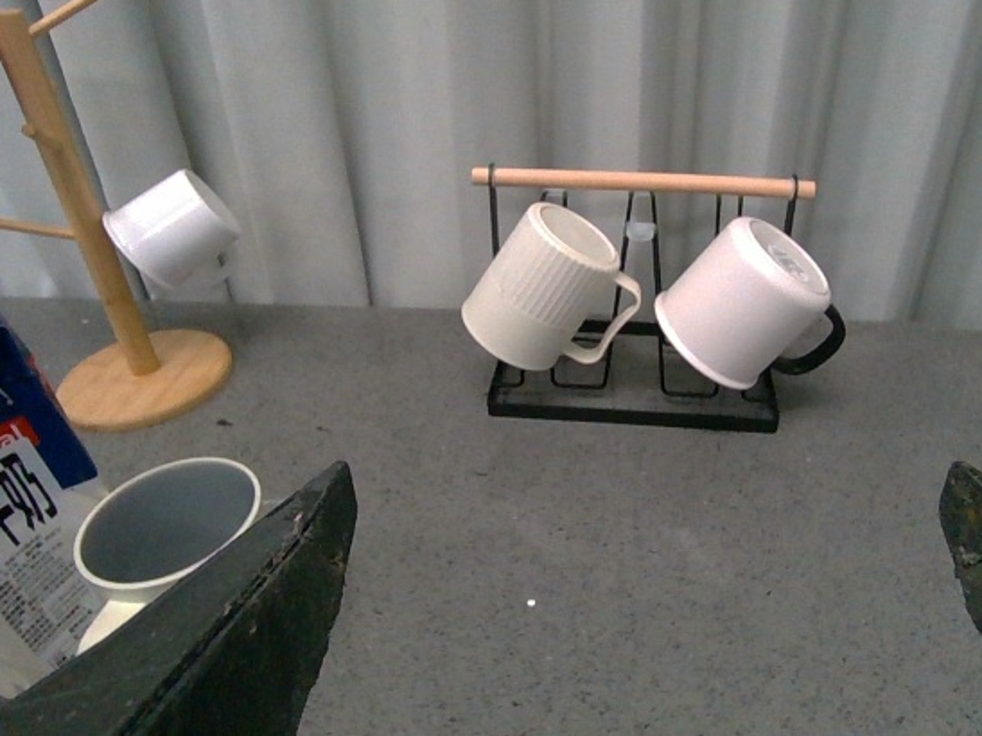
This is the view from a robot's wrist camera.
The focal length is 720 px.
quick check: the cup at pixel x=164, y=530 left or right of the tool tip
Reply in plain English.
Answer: For the cup at pixel x=164, y=530, it's left.
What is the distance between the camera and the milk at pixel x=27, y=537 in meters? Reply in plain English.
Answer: Approximately 0.313 meters.
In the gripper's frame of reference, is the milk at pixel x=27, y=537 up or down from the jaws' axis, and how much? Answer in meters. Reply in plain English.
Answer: Go 0.170 meters down.
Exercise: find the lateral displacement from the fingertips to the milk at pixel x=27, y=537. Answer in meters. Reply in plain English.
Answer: About 0.251 meters left.
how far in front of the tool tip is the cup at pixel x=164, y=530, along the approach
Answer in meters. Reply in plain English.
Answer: Something like 0.186 meters.
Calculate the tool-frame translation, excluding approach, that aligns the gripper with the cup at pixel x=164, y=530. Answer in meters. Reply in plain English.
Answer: Shift 0.221 meters left and 0.207 meters down.
